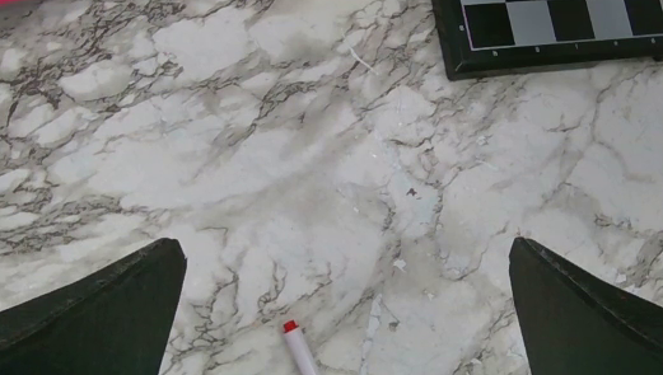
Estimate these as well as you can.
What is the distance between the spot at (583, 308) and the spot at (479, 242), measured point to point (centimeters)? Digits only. 26.3
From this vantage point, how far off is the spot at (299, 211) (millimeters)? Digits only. 340
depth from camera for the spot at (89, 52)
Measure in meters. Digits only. 0.339
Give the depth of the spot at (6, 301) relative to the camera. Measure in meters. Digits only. 0.309
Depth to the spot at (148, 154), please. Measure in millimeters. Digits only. 334
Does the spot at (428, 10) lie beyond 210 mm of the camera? Yes
